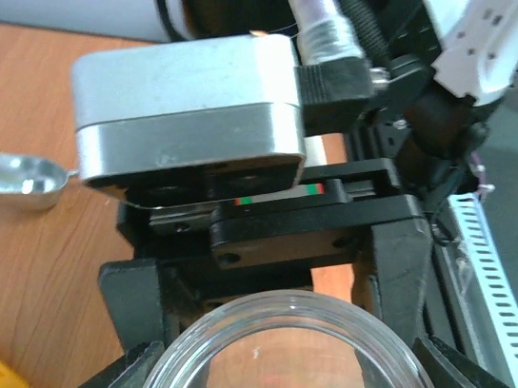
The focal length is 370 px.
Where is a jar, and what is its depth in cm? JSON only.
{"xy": [271, 352], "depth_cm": 9.9}
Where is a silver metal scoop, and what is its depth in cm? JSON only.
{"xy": [28, 181], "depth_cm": 36.9}
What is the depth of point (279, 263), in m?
0.15
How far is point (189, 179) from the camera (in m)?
0.07
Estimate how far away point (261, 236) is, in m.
0.12
